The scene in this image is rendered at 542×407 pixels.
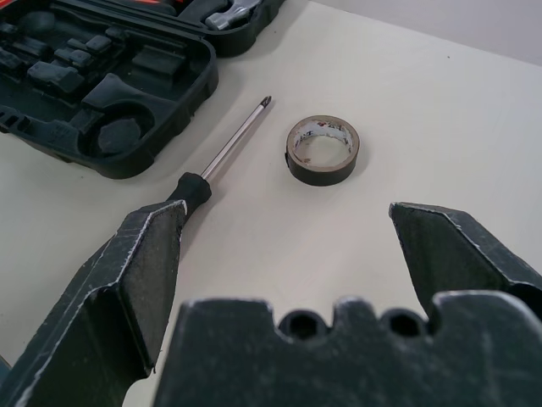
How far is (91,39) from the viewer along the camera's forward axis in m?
0.32

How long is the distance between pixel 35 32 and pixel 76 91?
10.3 centimetres

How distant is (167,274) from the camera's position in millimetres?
83

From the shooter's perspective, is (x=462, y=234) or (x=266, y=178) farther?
(x=266, y=178)

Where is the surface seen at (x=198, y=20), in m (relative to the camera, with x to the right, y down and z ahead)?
(-0.064, -0.167, 0.313)

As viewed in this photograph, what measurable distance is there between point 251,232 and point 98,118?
0.514 ft

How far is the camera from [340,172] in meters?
0.23

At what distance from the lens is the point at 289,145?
0.24 metres

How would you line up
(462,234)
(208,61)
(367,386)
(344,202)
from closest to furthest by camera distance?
1. (367,386)
2. (462,234)
3. (344,202)
4. (208,61)

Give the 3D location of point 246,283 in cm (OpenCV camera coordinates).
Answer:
(-1.3, 5.2, 21.1)

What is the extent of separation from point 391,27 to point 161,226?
1.082 feet

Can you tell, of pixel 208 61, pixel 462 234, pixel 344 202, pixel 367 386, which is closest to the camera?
pixel 367 386

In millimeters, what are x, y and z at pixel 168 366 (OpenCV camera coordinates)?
(-13, 22, 44)

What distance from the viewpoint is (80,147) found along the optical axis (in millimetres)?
250

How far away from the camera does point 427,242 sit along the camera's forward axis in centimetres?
8.4

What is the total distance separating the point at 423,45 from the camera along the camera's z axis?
0.31 m

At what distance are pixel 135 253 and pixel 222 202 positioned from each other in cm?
17.7

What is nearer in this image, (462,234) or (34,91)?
(462,234)

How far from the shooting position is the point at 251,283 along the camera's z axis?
0.690 ft

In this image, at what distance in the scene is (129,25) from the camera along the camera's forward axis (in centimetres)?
31.4

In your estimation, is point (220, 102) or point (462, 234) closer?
point (462, 234)

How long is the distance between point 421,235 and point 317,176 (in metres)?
0.15

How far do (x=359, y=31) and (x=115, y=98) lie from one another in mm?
232
